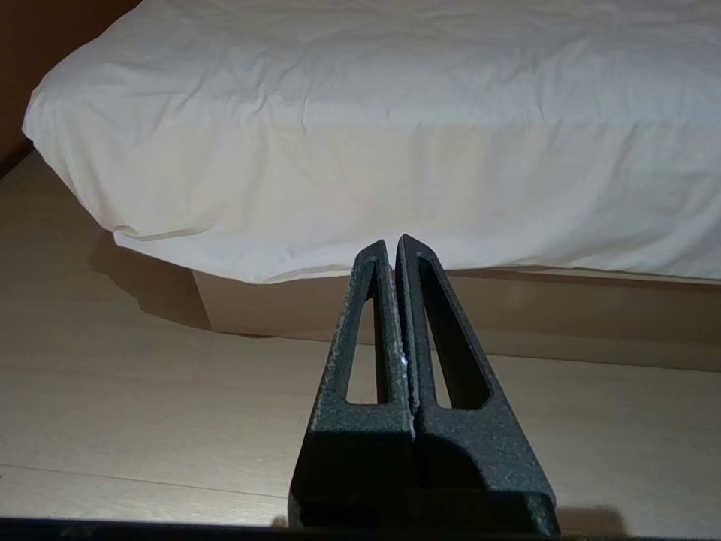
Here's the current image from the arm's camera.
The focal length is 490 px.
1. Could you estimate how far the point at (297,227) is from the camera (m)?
0.727 m
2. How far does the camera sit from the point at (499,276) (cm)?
83.8 cm
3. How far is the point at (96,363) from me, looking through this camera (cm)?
99.6 cm
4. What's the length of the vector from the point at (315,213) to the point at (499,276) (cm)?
34.2 cm
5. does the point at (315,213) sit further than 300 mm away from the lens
Yes
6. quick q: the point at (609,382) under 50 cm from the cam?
No
